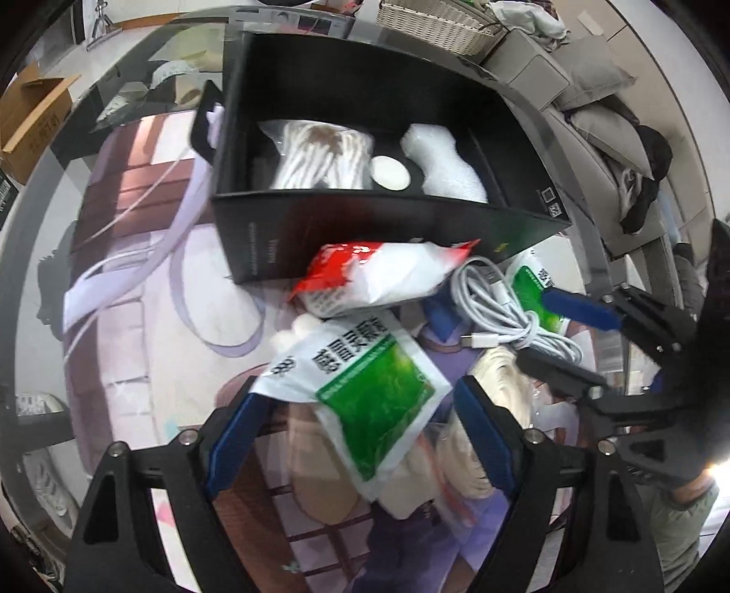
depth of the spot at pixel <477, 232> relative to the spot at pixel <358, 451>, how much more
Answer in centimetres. 2.7 cm
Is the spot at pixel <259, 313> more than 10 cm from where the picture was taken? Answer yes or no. yes
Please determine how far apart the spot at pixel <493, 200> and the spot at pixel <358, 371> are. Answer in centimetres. 15.0 cm
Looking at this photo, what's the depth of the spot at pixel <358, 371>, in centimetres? 11.0 cm
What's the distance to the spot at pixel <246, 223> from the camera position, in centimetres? 7.8 cm
